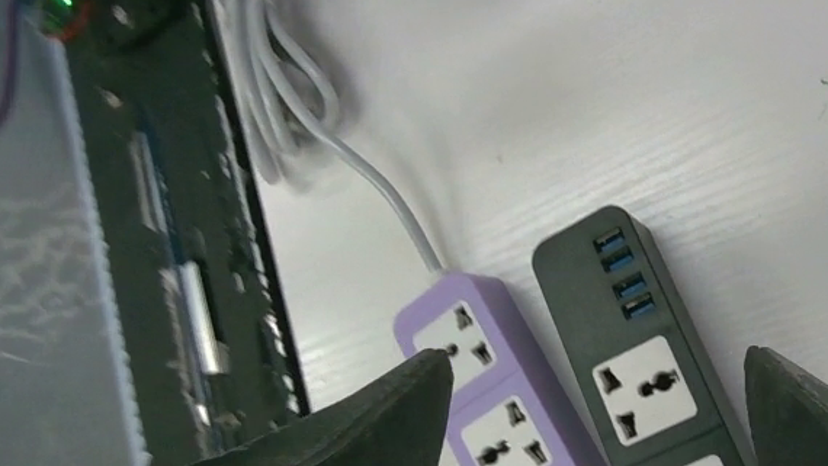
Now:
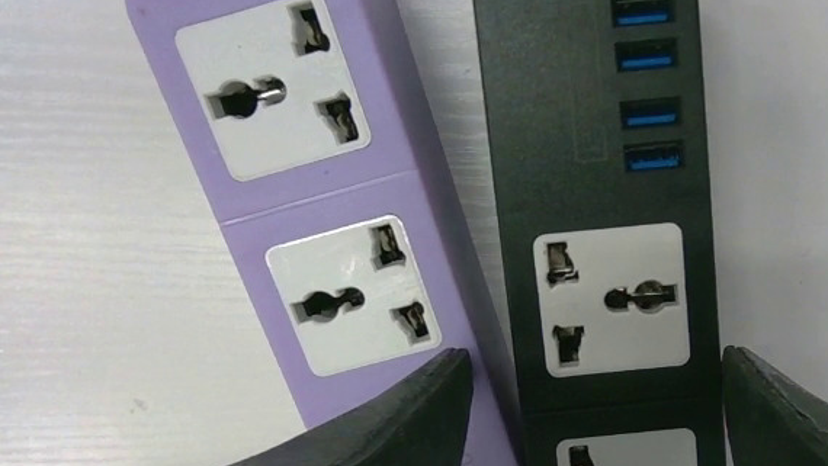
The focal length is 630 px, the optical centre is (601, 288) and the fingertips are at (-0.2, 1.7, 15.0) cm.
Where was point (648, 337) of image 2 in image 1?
[670, 405]
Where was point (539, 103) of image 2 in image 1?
[574, 303]
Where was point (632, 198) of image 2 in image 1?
[634, 331]
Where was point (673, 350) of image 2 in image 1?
[687, 408]
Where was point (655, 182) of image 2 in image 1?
[644, 318]
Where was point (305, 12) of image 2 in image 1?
[460, 310]
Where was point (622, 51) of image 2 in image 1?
[606, 262]
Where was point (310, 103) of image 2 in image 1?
[469, 351]
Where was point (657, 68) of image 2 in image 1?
[626, 263]
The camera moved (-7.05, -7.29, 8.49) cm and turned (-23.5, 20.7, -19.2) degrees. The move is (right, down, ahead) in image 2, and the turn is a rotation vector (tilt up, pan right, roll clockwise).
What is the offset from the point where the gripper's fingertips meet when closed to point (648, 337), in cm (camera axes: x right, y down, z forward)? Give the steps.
Same point in image 1: (670, 405)
Lens distortion: small
Corrected for the turn = (670, 405) rotated by (23.5, -20.7, 19.2) degrees = (440, 121)
Parallax in y = 121 - 337 = -216 px
Pixels from centre = 121 - 288 = -167 px
Depth = (focal length * move down - pixels from centre * move ahead) / parallax = (630 * (-7.29) - (-167) * 8.49) / (-216) = (-4592.7 - (-1417.83)) / (-216) = -3174.87 / (-216) = 14.7 cm
Right of the camera = (x - centre x) * depth / focal length = (648 - 601) * 14.7 / 630 = 1.1 cm
Down from the camera = (y - centre y) * depth / focal length = (337 - 288) * 14.7 / 630 = 1.1 cm
Offset = (right, down, depth) - fingertips = (1.1, 1.1, 14.7) - (-0.2, 1.7, 15.0) = (1.3, -0.6, -0.3) cm
Would closing now pinch that exact spot? yes
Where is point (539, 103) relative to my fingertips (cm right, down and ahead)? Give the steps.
Same point in image 1: (574, 303)
Lens distortion: small
Corrected for the turn = (574, 303) rotated by (23.5, -20.7, 19.2) degrees = (365, -33)
Parallax in x = 365 - 539 = -174 px
Pixels from centre = 365 - 601 = -236 px
Depth = (focal length * move right - pixels from centre * move ahead) / parallax = (630 * (-7.05) - (-236) * 8.49) / (-174) = (-4441.5 - (-2003.64)) / (-174) = -2437.86 / (-174) = 14.0 cm
Right of the camera = (x - centre x) * depth / focal length = (539 - 601) * 14.0 / 630 = -1.4 cm
Down from the camera = (y - centre y) * depth / focal length = (103 - 288) * 14.0 / 630 = -4.1 cm
Offset = (right, down, depth) - fingertips = (-1.4, -4.1, 14.0) - (-0.2, 1.7, 15.0) = (-1.2, -5.8, -1.0) cm
Would closing now pinch that exact spot? no
